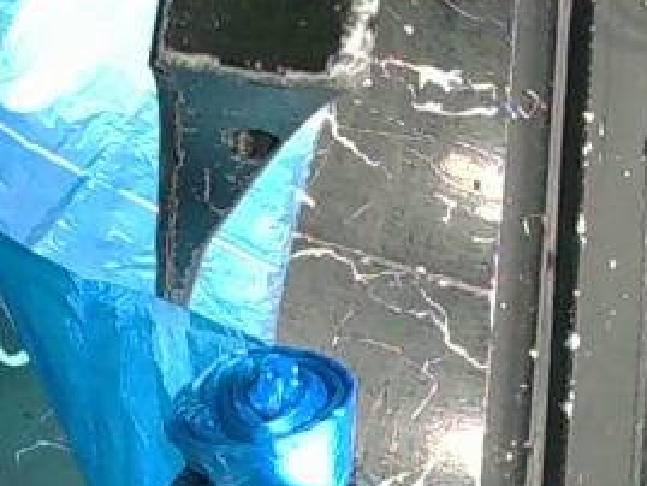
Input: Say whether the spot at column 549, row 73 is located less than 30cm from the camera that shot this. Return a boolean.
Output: False
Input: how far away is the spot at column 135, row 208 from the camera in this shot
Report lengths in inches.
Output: 11.5in
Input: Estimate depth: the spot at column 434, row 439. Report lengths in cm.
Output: 34.3cm
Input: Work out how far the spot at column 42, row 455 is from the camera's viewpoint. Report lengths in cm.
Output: 26.4cm
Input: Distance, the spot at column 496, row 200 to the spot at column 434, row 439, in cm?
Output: 10.1cm
